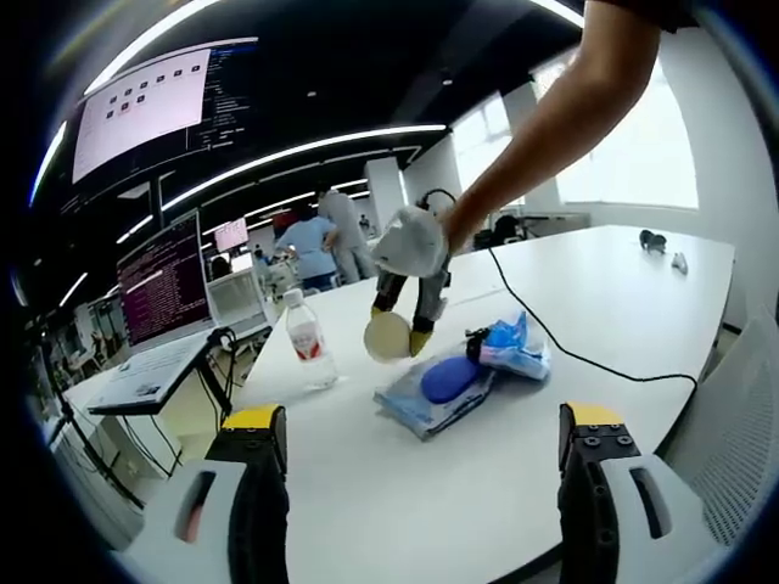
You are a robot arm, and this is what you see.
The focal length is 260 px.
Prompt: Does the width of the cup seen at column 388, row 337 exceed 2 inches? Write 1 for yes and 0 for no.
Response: 1

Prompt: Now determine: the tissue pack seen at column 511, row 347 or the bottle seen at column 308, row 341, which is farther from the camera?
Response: The bottle, I'd say.

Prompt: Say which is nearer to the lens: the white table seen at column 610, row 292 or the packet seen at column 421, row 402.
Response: The packet is closest.

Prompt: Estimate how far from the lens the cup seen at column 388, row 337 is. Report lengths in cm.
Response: Estimated at 35.3 centimeters.

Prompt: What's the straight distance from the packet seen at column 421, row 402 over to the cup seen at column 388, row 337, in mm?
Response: About 101 millimeters.

